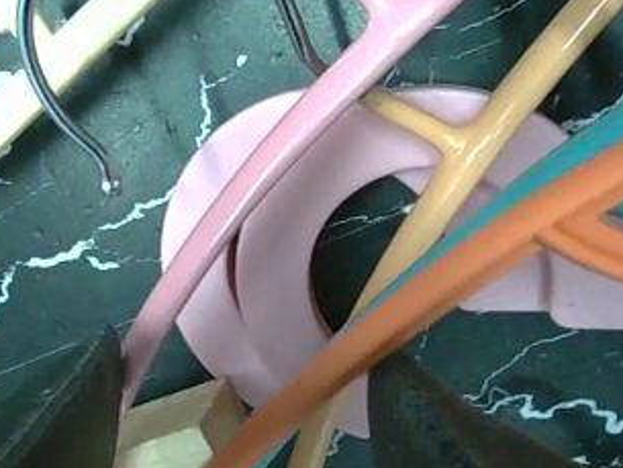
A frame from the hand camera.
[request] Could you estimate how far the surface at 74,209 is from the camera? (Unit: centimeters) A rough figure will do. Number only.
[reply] 19
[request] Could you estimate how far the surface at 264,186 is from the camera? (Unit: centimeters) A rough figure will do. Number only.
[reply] 14
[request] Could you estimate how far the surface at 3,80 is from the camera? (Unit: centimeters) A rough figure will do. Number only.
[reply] 18
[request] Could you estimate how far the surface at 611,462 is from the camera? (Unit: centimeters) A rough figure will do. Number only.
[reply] 18
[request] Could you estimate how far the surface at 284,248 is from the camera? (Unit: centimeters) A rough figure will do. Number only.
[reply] 17
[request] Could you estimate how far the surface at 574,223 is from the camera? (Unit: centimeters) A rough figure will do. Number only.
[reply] 12
